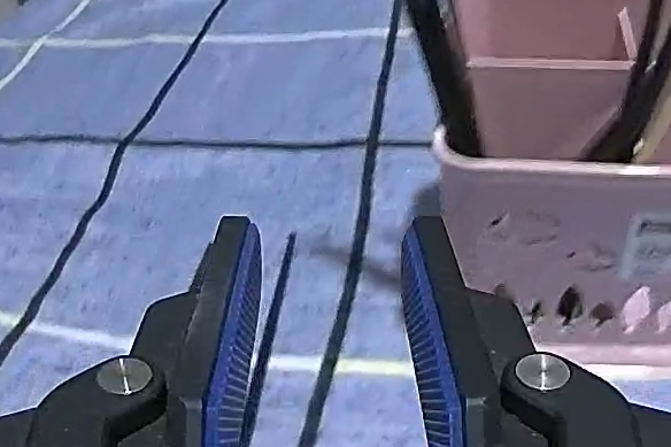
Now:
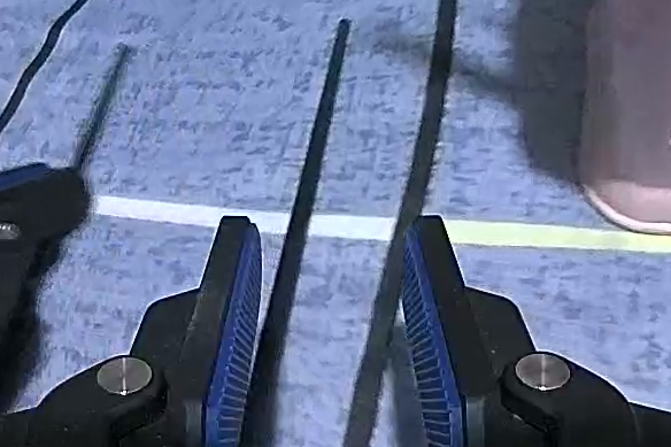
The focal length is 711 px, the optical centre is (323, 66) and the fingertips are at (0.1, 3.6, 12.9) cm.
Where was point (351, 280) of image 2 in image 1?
[294, 393]
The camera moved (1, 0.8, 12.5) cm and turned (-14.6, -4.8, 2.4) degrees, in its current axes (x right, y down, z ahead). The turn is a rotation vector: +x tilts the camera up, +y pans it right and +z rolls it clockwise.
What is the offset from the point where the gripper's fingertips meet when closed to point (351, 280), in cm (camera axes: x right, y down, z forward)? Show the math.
Same point in image 1: (294, 393)
Lens distortion: too large to triangulate
Depth by eye ~ 17.6 cm
Right of the camera ~ 0.7 cm
Down from the camera ~ 5.5 cm
Offset = (right, down, depth) - fingertips = (0.7, 5.5, 17.6) - (0.1, 3.6, 12.9) = (0.6, 1.9, 4.7) cm
Between the fingers? no
